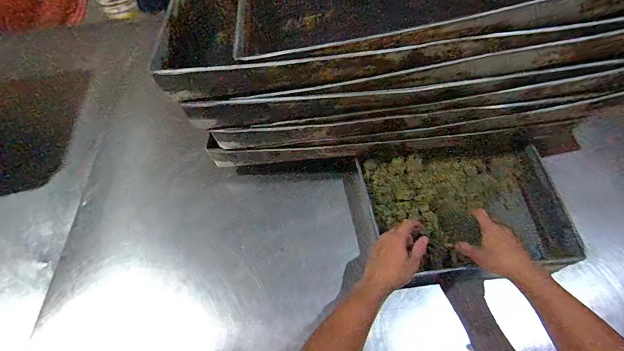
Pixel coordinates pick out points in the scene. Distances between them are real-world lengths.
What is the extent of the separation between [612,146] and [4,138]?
4.742 ft

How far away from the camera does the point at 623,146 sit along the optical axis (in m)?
0.675

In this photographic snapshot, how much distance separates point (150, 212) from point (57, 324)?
272 mm

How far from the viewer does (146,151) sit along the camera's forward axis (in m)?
0.881

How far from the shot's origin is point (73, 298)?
674 millimetres

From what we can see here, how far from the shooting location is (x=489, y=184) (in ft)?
2.380

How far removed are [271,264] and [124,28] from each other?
1.459 meters

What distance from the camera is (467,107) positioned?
64.3cm

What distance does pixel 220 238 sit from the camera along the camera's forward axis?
2.385ft

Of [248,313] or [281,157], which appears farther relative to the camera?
[281,157]

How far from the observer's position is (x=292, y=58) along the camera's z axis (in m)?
0.518

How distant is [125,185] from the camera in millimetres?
820

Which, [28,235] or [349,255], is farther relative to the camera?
[28,235]

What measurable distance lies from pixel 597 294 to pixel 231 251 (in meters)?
0.727

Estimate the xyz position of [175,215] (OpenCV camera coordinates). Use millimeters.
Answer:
(-320, 95, 766)

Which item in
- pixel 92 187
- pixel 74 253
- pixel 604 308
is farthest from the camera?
pixel 92 187

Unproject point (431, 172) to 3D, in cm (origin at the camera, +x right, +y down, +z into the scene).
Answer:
(27.0, -0.6, 73.6)

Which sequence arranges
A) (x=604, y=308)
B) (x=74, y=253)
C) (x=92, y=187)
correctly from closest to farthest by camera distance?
(x=604, y=308) → (x=74, y=253) → (x=92, y=187)

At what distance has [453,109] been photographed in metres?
0.659

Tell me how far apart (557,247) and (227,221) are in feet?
2.254

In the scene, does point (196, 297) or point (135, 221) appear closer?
point (196, 297)

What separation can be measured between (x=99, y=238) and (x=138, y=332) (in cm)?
24.4

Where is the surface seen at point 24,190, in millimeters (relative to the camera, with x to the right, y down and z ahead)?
(-732, 39, 831)
